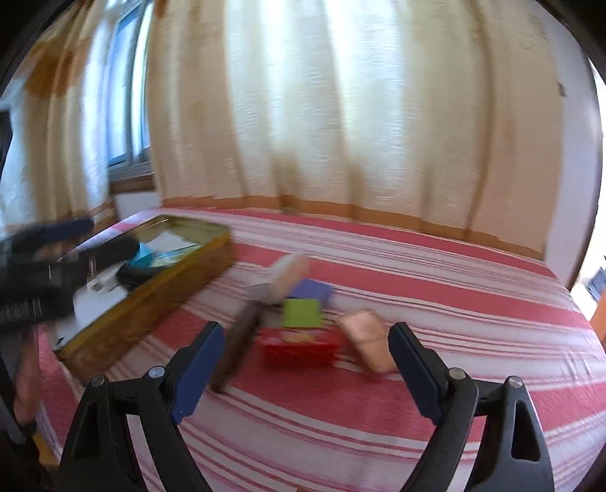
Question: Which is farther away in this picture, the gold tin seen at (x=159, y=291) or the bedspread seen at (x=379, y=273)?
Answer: bedspread

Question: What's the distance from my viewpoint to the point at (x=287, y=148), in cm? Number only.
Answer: 46.2

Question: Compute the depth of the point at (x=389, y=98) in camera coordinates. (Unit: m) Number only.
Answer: 0.325

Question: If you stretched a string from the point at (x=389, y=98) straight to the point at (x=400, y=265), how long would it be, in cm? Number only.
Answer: 30.0

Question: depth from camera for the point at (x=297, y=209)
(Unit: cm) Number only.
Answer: 51.6

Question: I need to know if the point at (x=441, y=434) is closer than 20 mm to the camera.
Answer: no

